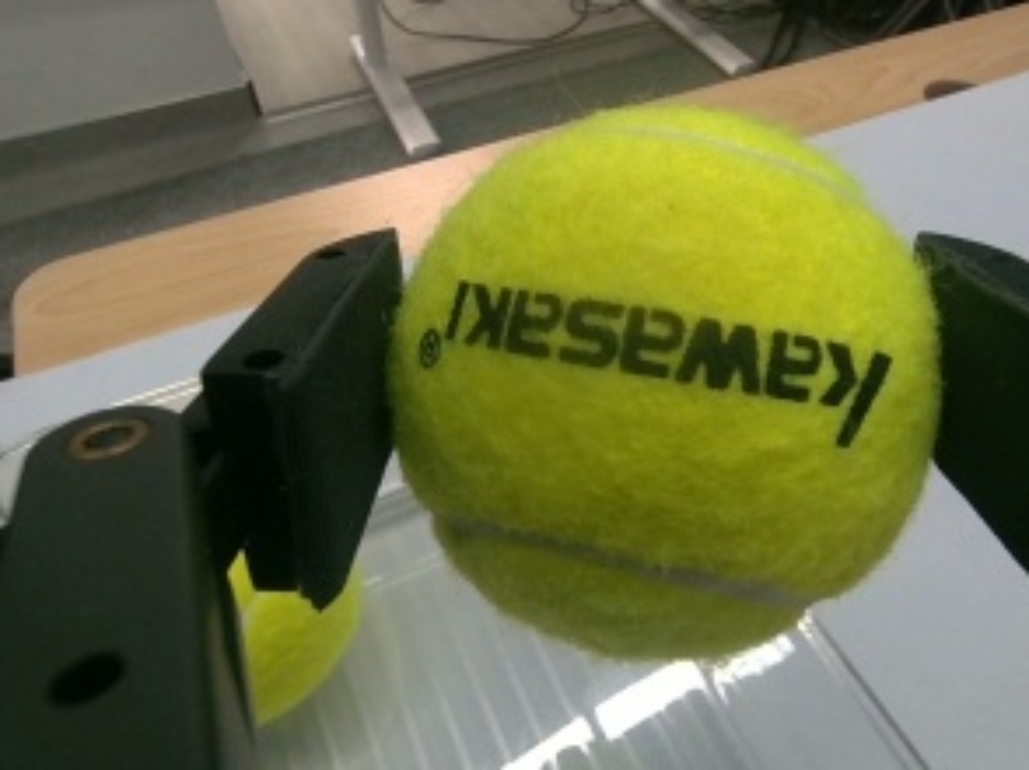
1. Does a 0.2 metres opening suffice to grasp the tennis ball at <663, 358> across its width? Write 1 for yes and 0 for no.
1
